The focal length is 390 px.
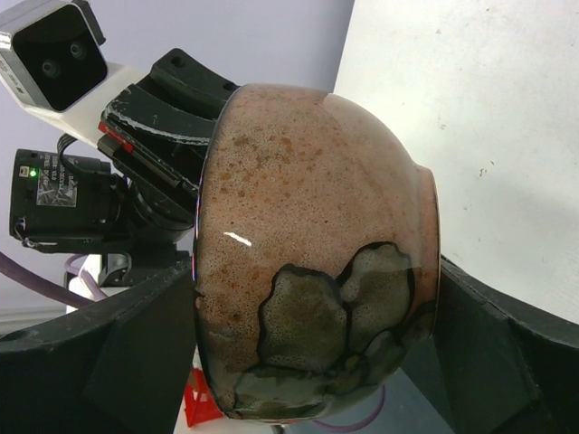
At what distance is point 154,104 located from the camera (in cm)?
20.5

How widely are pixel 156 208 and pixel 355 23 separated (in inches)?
20.84

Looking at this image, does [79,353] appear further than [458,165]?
No

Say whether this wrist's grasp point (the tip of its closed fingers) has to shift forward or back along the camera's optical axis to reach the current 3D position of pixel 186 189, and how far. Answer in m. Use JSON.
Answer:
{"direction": "forward", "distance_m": 0.073}

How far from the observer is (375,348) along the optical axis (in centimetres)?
11.5

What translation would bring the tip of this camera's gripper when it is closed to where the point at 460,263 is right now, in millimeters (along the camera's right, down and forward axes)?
(185, 35, 281)

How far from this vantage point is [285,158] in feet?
0.368

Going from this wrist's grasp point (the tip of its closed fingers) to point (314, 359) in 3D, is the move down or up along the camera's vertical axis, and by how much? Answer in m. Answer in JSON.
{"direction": "down", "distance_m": 0.022}

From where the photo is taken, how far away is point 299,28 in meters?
0.679

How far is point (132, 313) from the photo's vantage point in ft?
0.304

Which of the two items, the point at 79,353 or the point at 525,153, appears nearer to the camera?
the point at 79,353

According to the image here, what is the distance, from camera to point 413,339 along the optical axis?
12.2 cm

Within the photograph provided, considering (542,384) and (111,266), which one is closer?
(542,384)

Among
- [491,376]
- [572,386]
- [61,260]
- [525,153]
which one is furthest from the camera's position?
[61,260]

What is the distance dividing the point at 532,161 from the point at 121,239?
1.192 ft

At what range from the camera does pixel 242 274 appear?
10.4 cm

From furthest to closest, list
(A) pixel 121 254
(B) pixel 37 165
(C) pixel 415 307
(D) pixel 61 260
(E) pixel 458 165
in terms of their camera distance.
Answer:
(D) pixel 61 260, (E) pixel 458 165, (A) pixel 121 254, (B) pixel 37 165, (C) pixel 415 307

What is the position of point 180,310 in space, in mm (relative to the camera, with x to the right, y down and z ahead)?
(-32, 28, 121)

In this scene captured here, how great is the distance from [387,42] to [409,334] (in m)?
0.539

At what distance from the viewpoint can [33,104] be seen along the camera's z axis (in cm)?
20.9

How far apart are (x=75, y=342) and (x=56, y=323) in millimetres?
19

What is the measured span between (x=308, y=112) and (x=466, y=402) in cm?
9.6

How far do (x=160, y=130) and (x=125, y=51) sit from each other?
495mm

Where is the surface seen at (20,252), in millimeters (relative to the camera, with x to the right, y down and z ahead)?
(-442, 59, 682)

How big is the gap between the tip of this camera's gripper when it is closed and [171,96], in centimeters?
13.1

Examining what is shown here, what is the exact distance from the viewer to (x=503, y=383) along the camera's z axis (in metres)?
0.082

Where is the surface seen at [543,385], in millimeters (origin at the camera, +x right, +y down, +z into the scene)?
(46, 30, 66)
